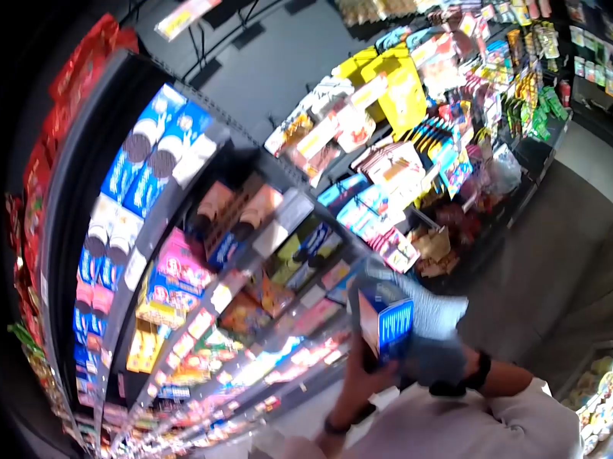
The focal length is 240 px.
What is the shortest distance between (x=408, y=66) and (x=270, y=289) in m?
0.780

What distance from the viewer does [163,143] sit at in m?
0.316

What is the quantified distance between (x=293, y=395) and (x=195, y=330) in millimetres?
1316

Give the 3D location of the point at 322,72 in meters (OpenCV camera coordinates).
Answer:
(0.039, -0.497, 0.622)

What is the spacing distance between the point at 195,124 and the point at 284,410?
6.927ft

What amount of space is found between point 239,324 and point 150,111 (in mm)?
601

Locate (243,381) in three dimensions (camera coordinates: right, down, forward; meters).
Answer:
(-0.301, 0.667, 0.869)

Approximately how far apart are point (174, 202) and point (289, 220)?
0.228 m

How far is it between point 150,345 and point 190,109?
2.441ft

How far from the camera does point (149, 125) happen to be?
0.946ft

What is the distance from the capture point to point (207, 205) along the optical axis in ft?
1.739

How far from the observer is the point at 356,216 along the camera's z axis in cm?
81.1

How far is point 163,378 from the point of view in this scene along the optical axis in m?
0.586

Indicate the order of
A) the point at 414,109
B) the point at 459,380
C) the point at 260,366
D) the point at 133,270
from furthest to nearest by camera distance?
the point at 260,366, the point at 414,109, the point at 133,270, the point at 459,380

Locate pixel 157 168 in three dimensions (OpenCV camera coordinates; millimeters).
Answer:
(-252, -106, 330)

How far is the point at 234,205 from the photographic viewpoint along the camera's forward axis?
0.507 metres

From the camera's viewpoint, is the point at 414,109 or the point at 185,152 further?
the point at 414,109

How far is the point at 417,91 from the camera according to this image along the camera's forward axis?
1.921 ft

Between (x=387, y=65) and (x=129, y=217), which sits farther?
(x=387, y=65)

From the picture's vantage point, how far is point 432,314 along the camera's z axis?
0.235m

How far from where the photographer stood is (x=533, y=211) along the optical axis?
3.179 feet

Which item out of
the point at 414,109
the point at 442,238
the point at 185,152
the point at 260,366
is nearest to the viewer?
the point at 185,152

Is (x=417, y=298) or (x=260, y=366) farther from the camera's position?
(x=260, y=366)
